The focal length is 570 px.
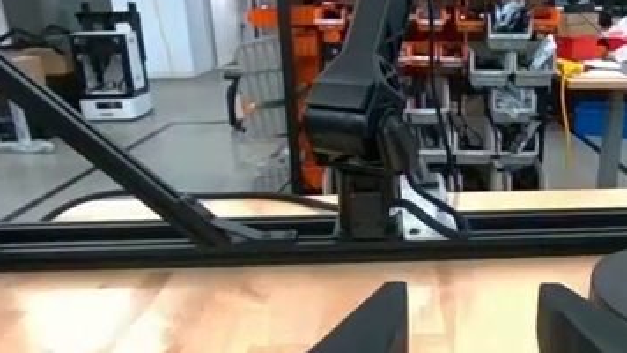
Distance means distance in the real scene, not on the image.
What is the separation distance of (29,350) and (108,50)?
4611mm

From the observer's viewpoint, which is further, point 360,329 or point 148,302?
point 148,302

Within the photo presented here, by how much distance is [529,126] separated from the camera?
1.984 metres

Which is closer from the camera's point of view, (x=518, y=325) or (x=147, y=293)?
(x=518, y=325)

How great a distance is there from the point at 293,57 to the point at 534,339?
1.993m

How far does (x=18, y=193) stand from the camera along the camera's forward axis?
3351 mm

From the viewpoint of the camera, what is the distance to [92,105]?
183.29 inches

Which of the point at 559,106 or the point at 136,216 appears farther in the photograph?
the point at 559,106

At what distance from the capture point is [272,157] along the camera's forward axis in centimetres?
276.8

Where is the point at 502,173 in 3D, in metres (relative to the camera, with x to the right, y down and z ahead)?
(0.695, -0.011, 1.999)

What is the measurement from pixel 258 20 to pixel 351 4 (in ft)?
1.619

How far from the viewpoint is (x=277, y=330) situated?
1.375 ft

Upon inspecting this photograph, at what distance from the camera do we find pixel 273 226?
55.8cm

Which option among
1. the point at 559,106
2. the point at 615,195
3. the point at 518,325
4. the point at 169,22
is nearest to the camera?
the point at 518,325

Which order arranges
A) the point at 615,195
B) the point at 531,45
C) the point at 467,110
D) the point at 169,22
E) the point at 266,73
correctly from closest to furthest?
1. the point at 615,195
2. the point at 531,45
3. the point at 467,110
4. the point at 266,73
5. the point at 169,22

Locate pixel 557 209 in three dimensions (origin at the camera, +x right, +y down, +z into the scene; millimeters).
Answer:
(249, 33, 546)

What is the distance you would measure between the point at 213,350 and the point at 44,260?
0.747 feet

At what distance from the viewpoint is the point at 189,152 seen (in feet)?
12.084

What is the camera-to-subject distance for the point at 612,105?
84.47 inches

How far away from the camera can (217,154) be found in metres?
3.602

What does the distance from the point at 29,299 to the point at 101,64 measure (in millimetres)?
4530

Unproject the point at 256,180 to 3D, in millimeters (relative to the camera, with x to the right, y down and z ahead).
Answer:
(-267, 25, 2902)

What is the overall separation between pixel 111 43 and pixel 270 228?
4504mm
